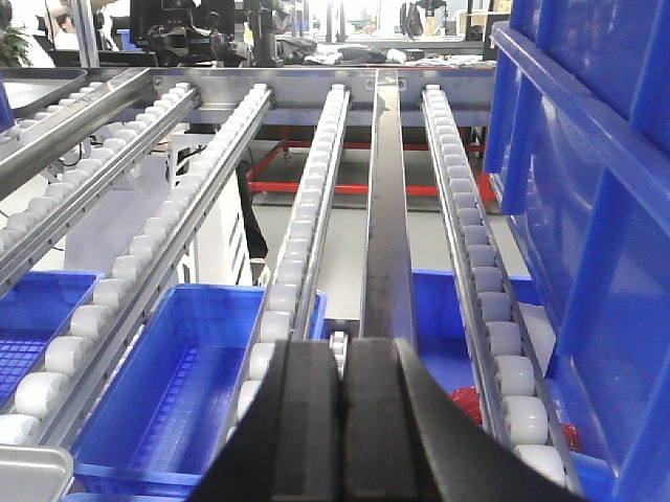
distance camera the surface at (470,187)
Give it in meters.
0.602 meters
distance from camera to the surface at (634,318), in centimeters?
26.9 centimeters
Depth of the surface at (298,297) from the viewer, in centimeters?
46.1 centimeters
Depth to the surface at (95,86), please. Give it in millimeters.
949 millimeters
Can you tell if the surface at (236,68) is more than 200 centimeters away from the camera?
No
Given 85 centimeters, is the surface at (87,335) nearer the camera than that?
Yes
